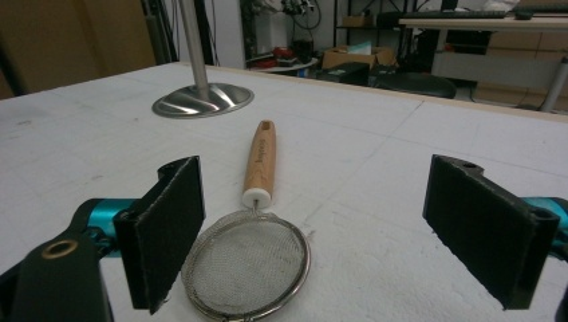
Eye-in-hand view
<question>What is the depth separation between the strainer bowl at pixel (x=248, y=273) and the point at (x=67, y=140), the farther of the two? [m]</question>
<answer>0.169</answer>
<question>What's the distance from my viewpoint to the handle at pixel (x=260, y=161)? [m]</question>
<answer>0.229</answer>
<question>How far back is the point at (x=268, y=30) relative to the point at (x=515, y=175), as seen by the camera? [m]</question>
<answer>2.962</answer>
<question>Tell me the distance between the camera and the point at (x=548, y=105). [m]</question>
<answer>1.456</answer>
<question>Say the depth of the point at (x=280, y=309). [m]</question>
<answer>0.139</answer>
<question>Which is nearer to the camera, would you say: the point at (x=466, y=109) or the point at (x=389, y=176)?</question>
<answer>point at (x=389, y=176)</answer>
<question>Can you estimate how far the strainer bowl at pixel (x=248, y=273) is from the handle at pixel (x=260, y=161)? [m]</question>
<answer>0.092</answer>
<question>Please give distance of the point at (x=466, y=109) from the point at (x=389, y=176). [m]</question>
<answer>0.196</answer>
